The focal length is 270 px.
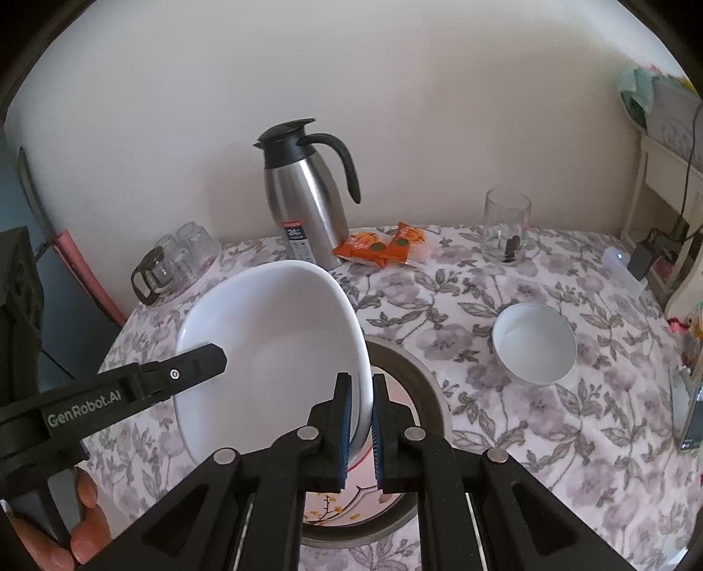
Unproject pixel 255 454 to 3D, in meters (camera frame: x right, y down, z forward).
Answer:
(-0.031, 0.045, 0.071)

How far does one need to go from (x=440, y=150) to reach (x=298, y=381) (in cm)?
49.8

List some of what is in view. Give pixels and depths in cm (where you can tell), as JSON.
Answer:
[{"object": "desk", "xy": [505, 281], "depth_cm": 38.1}, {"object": "large white rounded-square ceramic bowl", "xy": [273, 351], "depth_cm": 16.7}, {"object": "pink strip", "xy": [83, 272]}, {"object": "pale green cloth", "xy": [639, 88]}, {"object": "plain cream wall", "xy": [351, 88], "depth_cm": 37.9}]

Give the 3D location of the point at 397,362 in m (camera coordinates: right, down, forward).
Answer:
(0.043, 0.056, 0.280)

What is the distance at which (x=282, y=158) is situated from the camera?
359mm

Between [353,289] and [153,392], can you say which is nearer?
[153,392]

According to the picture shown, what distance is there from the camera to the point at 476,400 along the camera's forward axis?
0.930 feet

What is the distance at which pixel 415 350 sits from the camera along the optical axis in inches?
13.74

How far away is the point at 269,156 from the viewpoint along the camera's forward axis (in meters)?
0.361

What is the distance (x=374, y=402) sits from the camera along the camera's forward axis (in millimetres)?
98

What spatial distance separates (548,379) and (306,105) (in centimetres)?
60.3

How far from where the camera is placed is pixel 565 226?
47.4 centimetres

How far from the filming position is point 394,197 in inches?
21.17

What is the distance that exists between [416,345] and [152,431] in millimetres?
455

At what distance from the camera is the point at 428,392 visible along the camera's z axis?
0.819ft

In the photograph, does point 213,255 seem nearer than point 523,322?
No

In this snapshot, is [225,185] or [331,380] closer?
[331,380]

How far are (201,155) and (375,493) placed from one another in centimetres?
73.9
